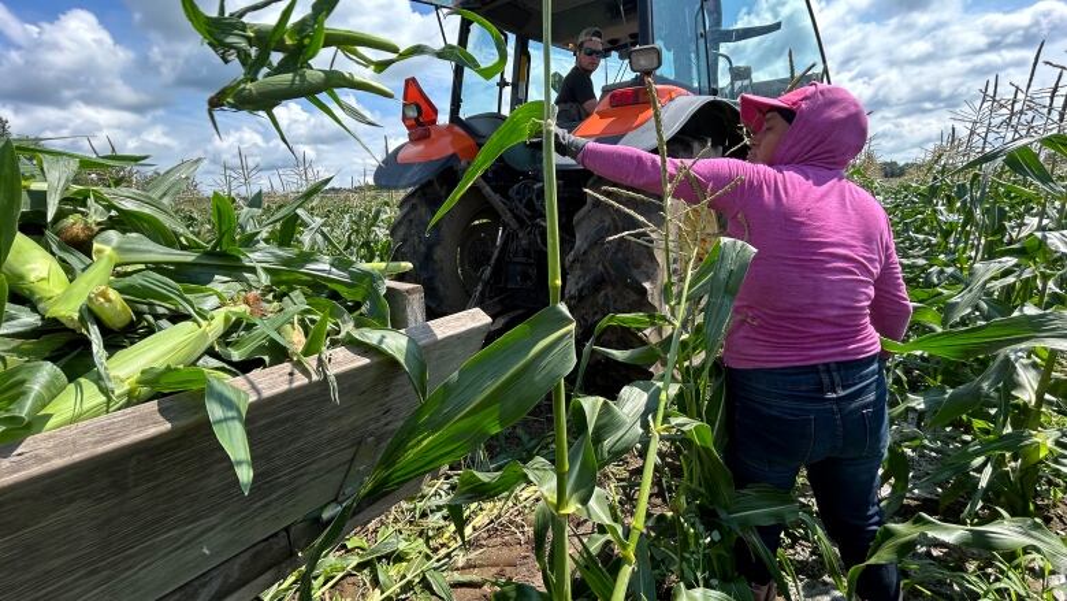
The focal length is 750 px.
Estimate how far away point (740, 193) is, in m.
1.669
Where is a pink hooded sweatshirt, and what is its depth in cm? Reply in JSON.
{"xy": [795, 237], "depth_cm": 164.2}
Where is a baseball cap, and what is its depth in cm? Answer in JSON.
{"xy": [770, 104], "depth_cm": 179.2}
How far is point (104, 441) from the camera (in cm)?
83.3
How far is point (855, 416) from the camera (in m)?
1.700
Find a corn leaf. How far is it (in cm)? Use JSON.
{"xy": [252, 262], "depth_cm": 123.0}
